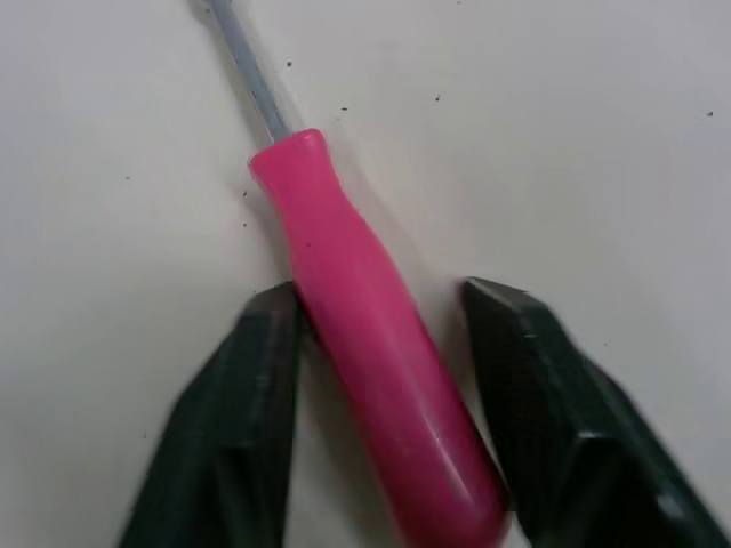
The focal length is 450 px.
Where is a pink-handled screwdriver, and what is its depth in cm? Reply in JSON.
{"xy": [367, 378], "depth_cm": 8.4}
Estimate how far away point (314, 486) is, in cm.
8.7
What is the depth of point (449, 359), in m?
0.10
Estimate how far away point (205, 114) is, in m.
0.11
